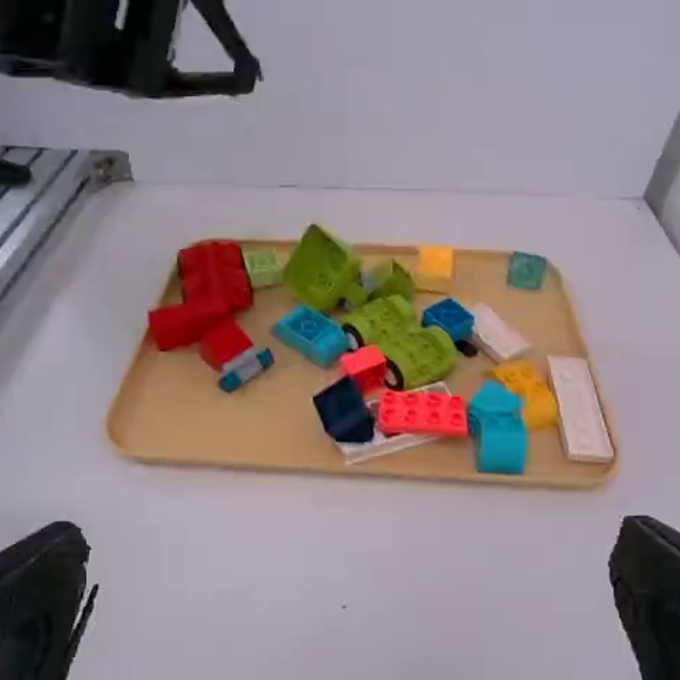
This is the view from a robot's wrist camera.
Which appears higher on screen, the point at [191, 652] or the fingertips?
The fingertips are higher in the 2D image.
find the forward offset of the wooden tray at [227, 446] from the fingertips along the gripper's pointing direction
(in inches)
Approx. 10.4 in.
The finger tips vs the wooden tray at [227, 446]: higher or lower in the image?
In the image, the finger tips appear lower than the wooden tray at [227, 446].
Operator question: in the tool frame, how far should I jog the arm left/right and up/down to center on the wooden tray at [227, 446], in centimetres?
You'd move 9.1 cm left and 17.2 cm down.
